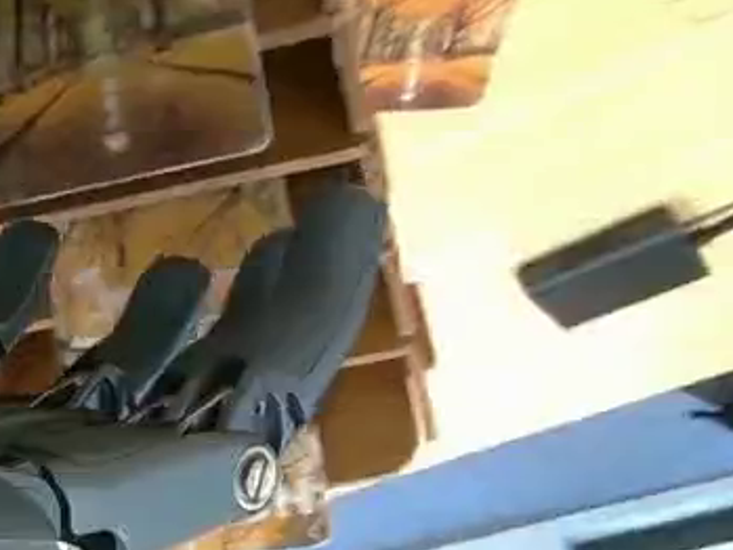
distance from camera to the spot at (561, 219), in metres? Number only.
0.400
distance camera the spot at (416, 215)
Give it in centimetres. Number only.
37.8
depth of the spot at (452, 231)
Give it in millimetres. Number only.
394
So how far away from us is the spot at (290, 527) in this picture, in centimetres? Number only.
21.1
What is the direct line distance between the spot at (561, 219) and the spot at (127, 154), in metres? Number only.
0.270
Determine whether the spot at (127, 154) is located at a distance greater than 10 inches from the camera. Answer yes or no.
no
